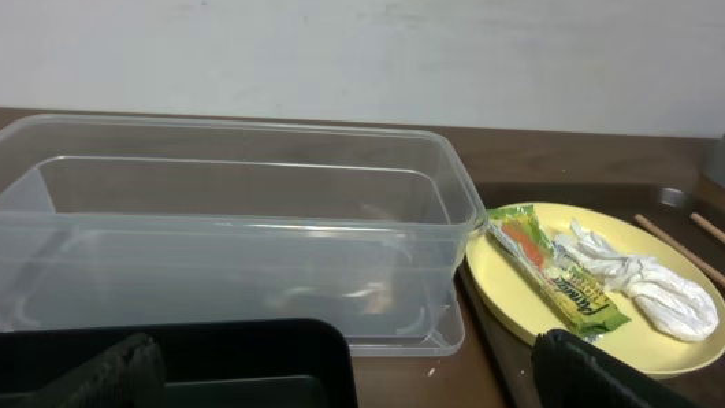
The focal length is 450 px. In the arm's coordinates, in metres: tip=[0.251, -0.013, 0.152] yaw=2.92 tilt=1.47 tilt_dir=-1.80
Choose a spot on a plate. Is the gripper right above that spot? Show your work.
Plate: at (516, 292)
Spot straight below the gripper: below the image
Offset right in the image: about 0.144 m
Offset up in the image: about 0.187 m
Image right, in the arm's axes = (cos(yaw), sin(yaw)) = (cos(2.92), sin(2.92)) = (-0.976, 0.220)
Image up, in the arm's axes = (-sin(yaw), cos(yaw)) = (-0.220, -0.976)
Move = offset right * image right + offset up * image up = 0.144 * (-0.976, 0.220) + 0.187 * (-0.220, -0.976) = (-0.182, -0.151) m
Goal = tip + move = (0.251, -0.013) + (-0.182, -0.151) = (0.069, -0.164) m
Distance to move = sqrt((-0.182)^2 + (-0.151)^2) = 0.236 m
Lined up (within 0.02 m)? 0.236 >= 0.02, so no
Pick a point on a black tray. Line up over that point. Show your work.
Black tray: at (274, 375)
Spot straight below the gripper: below the image
Offset right in the image: about -0.029 m
Offset up in the image: about 0.108 m
Image right, in the arm's axes = (cos(yaw), sin(yaw)) = (cos(2.92), sin(2.92)) = (-0.976, 0.220)
Image up, in the arm's axes = (-sin(yaw), cos(yaw)) = (-0.220, -0.976)
Move = offset right * image right + offset up * image up = -0.029 * (-0.976, 0.220) + 0.108 * (-0.220, -0.976) = (0.005, -0.112) m
Goal = tip + move = (0.251, -0.013) + (0.005, -0.112) = (0.256, -0.125) m
Distance to move = sqrt(0.005^2 + (-0.112)^2) = 0.112 m
Lined up to begin with (within 0.02 m)? 0.112 >= 0.02, so no
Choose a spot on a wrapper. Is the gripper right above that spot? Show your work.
Wrapper: at (554, 273)
Spot straight below the gripper: below the image
Offset right in the image: about 0.181 m
Offset up in the image: about 0.208 m
Image right, in the arm's axes = (cos(yaw), sin(yaw)) = (cos(2.92), sin(2.92)) = (-0.976, 0.220)
Image up, in the arm's axes = (-sin(yaw), cos(yaw)) = (-0.220, -0.976)
Move = offset right * image right + offset up * image up = 0.181 * (-0.976, 0.220) + 0.208 * (-0.220, -0.976) = (-0.222, -0.163) m
Goal = tip + move = (0.251, -0.013) + (-0.222, -0.163) = (0.029, -0.176) m
Distance to move = sqrt((-0.222)^2 + (-0.163)^2) = 0.275 m
Lined up (within 0.02 m)? 0.275 >= 0.02, so no
